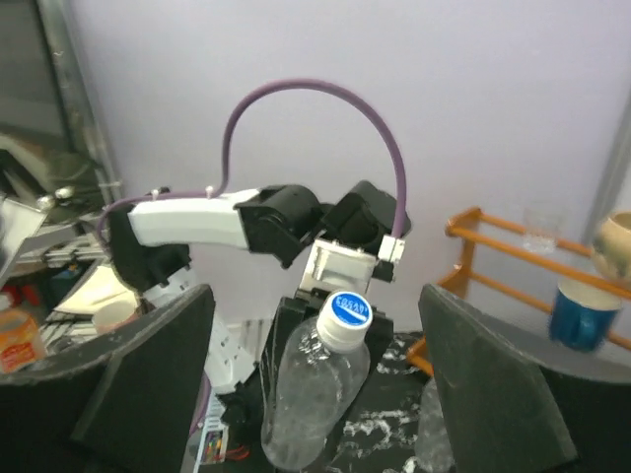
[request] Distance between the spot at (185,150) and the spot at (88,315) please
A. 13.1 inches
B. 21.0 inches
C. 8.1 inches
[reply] B
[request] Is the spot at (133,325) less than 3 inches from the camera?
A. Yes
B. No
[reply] B
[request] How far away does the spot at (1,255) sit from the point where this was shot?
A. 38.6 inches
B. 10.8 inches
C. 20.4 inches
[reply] C
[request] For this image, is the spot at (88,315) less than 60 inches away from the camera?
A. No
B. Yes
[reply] B
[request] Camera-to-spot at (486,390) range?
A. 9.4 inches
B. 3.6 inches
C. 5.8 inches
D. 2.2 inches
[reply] B
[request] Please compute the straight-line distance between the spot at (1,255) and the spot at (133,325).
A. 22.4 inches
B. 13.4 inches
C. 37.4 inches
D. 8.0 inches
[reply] A
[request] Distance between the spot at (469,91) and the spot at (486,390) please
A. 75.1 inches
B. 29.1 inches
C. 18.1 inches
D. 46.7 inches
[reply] B
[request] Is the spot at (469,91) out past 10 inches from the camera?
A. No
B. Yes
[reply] B
